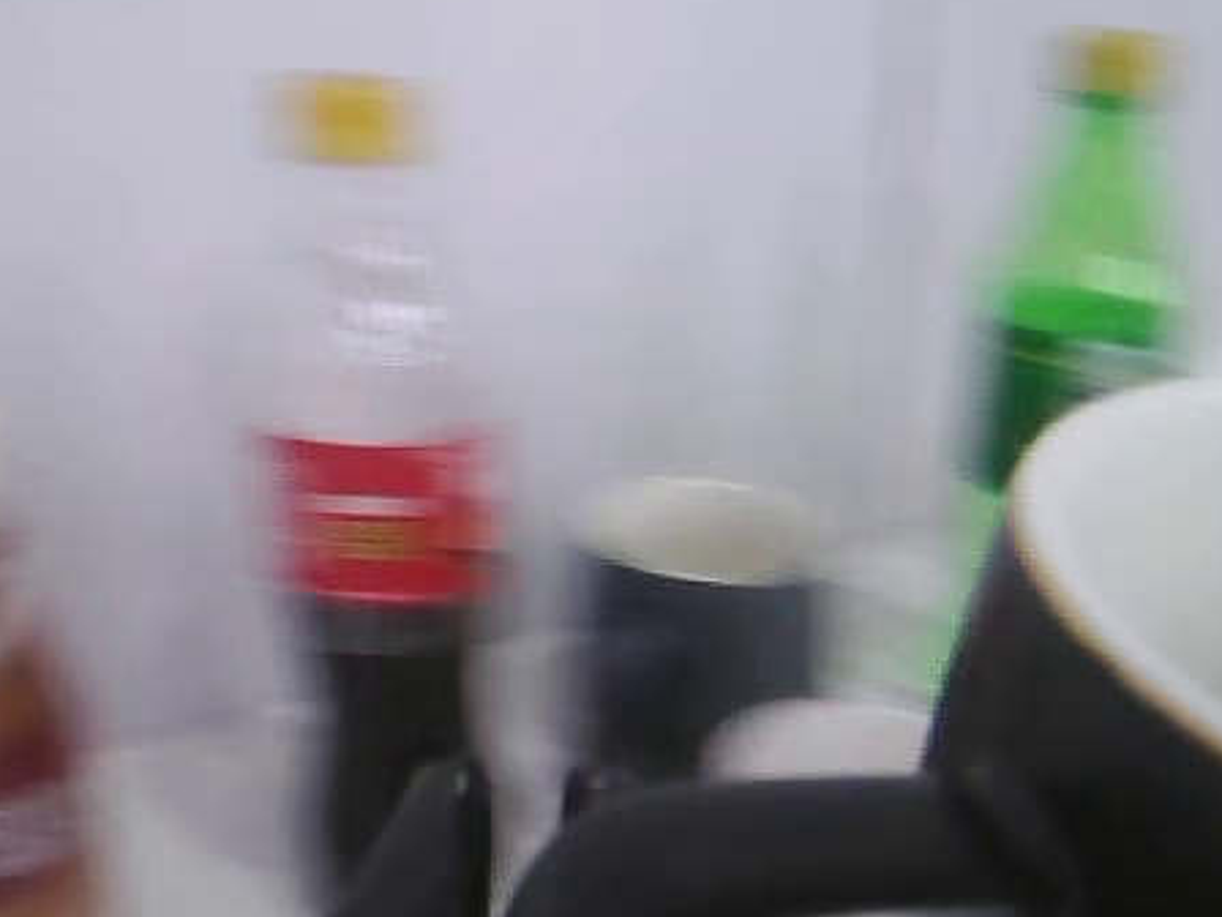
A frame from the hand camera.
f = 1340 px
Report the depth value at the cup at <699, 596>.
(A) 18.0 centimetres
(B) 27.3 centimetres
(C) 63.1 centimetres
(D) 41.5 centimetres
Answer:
D
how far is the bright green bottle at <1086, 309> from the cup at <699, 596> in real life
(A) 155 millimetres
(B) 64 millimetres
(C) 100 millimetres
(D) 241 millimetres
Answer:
A
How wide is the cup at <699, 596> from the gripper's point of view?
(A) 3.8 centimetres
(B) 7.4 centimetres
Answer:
B
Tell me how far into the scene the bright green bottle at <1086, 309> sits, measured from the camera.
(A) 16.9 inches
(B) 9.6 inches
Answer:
A
